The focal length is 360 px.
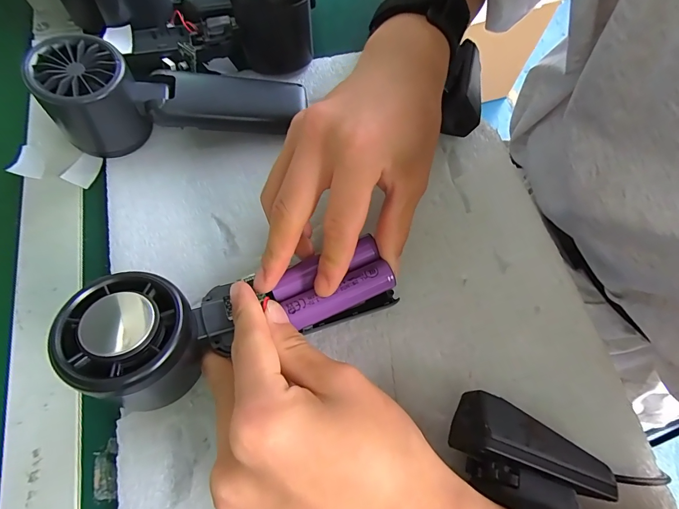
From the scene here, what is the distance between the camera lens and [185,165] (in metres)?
0.255

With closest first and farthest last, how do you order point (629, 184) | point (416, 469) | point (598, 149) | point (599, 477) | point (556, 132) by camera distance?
point (416, 469)
point (599, 477)
point (629, 184)
point (598, 149)
point (556, 132)

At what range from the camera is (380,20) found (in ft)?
0.727

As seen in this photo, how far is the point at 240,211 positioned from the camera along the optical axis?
0.244 m

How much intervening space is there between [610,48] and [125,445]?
0.356 m

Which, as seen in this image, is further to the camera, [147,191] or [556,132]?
[556,132]

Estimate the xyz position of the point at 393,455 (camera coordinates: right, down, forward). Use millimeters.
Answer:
(19, 72, 129)

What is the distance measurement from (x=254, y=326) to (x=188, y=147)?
0.545 ft

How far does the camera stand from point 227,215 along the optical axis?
9.57 inches

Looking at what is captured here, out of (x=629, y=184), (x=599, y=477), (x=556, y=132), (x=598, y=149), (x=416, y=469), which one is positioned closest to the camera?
(x=416, y=469)

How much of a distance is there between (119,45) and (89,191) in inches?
4.41

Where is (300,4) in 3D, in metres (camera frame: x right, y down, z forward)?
(-0.027, -0.174, 0.249)

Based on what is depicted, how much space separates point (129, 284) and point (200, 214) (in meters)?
0.083

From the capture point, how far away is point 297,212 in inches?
6.87

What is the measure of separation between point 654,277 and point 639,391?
0.175 m

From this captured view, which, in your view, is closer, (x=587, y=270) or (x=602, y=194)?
(x=602, y=194)

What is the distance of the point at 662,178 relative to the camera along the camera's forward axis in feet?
0.667

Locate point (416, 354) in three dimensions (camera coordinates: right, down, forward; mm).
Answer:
(46, 60, 214)

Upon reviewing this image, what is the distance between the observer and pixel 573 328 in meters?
0.218

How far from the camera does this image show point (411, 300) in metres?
0.224

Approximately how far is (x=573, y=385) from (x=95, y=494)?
0.272 meters

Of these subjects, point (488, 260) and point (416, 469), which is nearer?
point (416, 469)

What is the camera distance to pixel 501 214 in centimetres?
24.4
